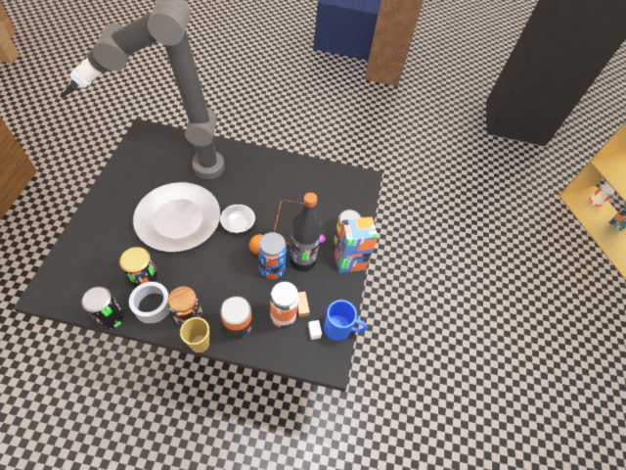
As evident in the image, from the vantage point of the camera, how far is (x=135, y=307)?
110.6 centimetres

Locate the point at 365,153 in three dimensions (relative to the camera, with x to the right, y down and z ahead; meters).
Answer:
(0.297, -0.464, 2.467)

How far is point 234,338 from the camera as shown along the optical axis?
3.701ft

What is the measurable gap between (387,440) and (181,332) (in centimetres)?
103.1

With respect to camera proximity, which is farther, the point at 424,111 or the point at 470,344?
the point at 424,111

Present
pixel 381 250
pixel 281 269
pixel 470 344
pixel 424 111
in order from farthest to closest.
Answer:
pixel 424 111 > pixel 381 250 > pixel 470 344 > pixel 281 269

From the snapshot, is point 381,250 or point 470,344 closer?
point 470,344

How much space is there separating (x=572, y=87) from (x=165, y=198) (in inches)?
84.32

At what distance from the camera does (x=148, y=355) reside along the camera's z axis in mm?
1762

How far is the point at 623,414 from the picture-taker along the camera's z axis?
1.790m

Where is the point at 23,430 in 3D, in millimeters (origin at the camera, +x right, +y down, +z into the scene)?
(-1053, 711, 1583)

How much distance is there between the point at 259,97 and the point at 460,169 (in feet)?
4.144

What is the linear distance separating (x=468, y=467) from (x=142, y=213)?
1.480 meters

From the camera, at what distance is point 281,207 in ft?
4.471

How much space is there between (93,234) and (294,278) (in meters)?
0.602

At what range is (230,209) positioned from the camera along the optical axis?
132.0 cm

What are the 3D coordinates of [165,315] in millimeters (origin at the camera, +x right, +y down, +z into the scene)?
(-388, 213, 1147)

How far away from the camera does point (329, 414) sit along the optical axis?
5.568 feet

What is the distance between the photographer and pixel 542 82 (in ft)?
7.504

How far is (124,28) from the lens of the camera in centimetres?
103.6

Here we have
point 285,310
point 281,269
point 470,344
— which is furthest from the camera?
point 470,344

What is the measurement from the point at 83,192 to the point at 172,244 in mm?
1197

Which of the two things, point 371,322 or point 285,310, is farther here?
point 371,322
